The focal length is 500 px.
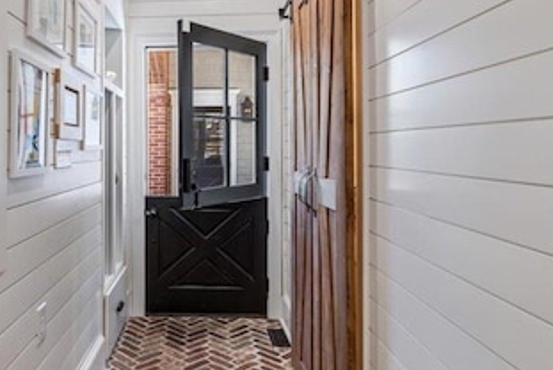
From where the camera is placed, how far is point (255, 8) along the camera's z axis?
13.2 feet

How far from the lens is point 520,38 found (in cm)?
111

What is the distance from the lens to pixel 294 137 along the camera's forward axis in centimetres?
342

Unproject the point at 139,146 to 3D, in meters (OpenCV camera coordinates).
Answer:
(-1.11, -0.31, 3.85)

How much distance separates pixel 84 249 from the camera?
8.35 feet

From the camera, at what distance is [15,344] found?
1.59 meters

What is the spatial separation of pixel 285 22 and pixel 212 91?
35.3 inches

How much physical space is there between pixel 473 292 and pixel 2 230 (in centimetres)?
131

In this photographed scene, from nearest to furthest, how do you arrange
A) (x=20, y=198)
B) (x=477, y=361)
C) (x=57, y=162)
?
(x=477, y=361), (x=20, y=198), (x=57, y=162)

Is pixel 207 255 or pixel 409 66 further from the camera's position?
pixel 207 255

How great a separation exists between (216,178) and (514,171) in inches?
103

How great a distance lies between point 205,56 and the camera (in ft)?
11.6

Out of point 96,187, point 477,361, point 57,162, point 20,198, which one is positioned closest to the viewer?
point 477,361

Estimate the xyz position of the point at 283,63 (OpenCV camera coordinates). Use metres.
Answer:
(0.03, -0.97, 3.99)

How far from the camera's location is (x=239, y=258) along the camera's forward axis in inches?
163

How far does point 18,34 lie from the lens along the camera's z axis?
1.53 m

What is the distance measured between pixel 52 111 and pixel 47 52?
0.79 ft

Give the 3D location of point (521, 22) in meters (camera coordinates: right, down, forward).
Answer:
(0.48, -0.33, 1.11)

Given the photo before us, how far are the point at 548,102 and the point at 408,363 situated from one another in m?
0.99

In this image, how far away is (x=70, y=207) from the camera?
225 cm

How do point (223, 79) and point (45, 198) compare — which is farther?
point (223, 79)

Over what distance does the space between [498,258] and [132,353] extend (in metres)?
2.72

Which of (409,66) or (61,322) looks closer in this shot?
(409,66)
